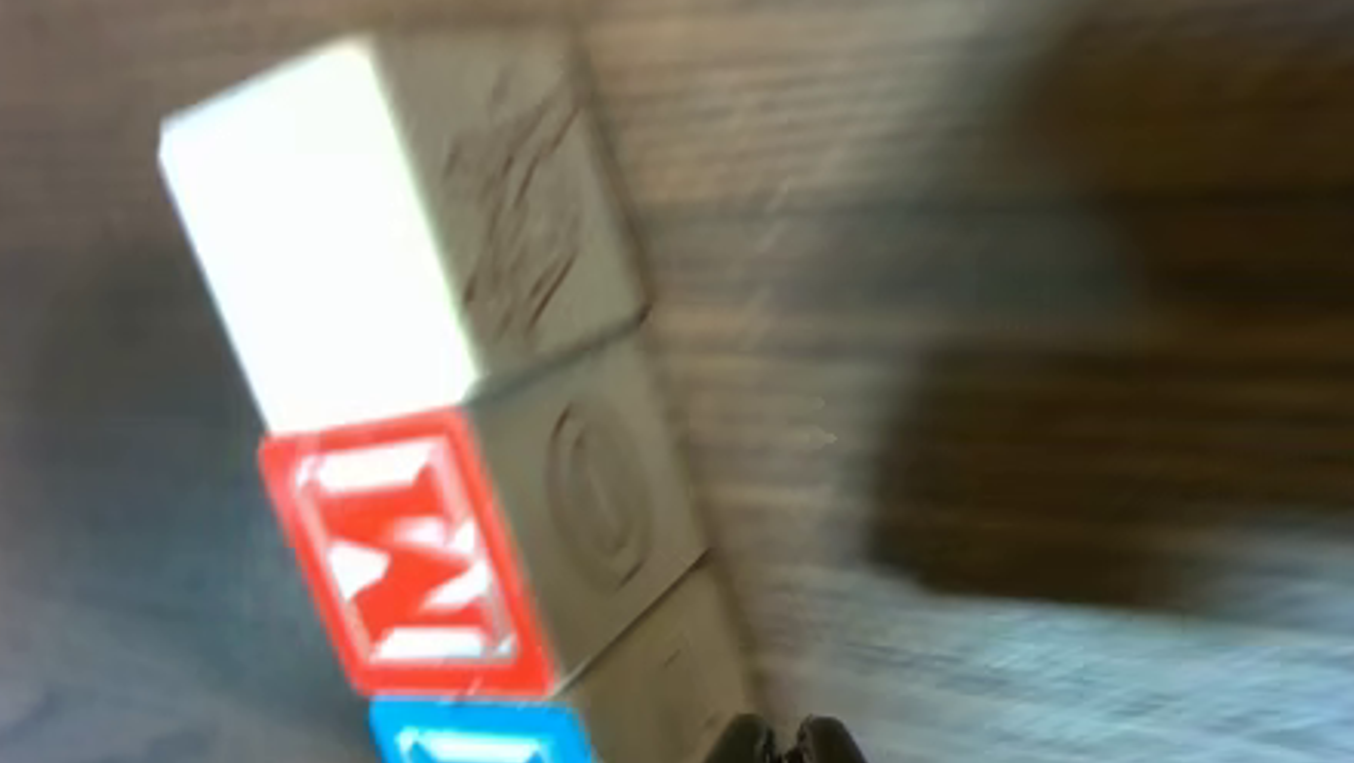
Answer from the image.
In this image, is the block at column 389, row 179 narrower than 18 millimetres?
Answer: No.
